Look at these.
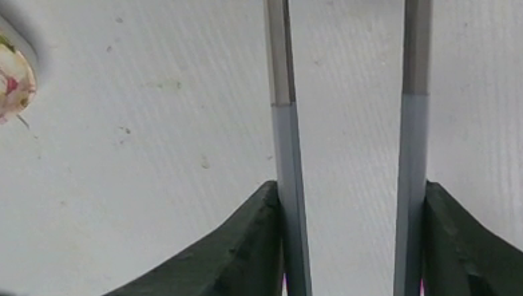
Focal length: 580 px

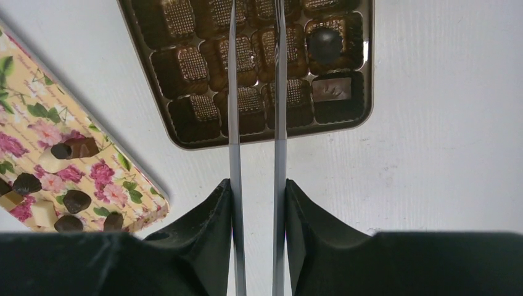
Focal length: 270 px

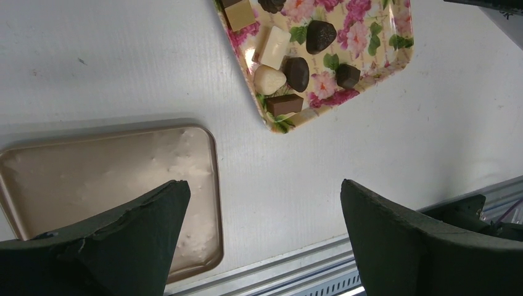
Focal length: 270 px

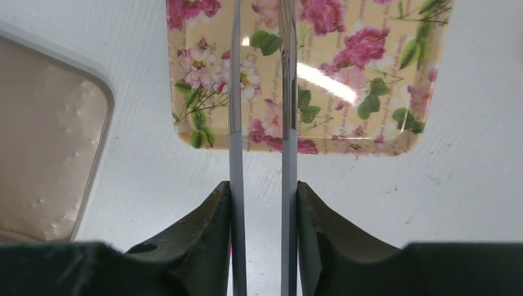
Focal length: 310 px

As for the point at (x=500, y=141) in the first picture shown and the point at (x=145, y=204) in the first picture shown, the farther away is the point at (x=145, y=204) in the first picture shown.
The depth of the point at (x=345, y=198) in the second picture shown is 0.331 m.
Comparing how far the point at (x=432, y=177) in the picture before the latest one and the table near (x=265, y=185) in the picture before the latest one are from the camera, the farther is the point at (x=432, y=177) in the picture before the latest one.
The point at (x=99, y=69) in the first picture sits 0.294 m from the camera.
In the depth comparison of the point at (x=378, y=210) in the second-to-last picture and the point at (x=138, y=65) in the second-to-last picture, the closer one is the point at (x=378, y=210) in the second-to-last picture.
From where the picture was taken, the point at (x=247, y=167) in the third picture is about 0.314 m away.
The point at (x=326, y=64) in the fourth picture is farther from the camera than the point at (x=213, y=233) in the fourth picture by 0.166 m.
